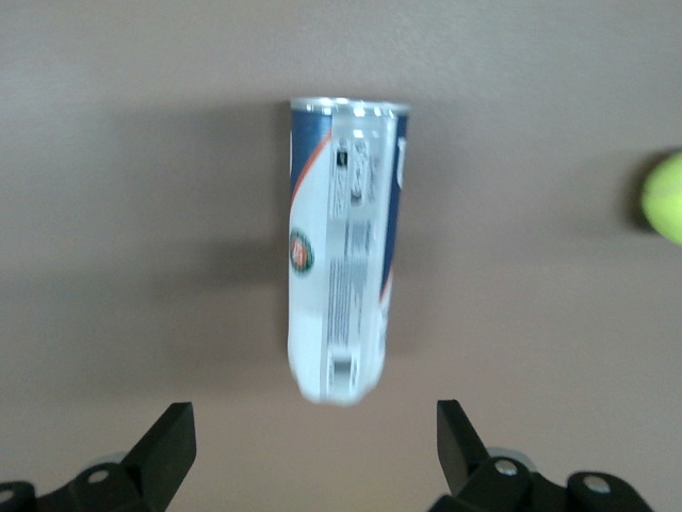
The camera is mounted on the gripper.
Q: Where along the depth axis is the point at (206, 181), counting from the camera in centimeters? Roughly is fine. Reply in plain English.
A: 31 cm from the camera.
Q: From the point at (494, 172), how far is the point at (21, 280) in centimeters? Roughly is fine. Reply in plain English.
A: About 39 cm.
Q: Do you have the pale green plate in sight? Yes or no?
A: no
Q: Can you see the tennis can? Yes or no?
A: yes
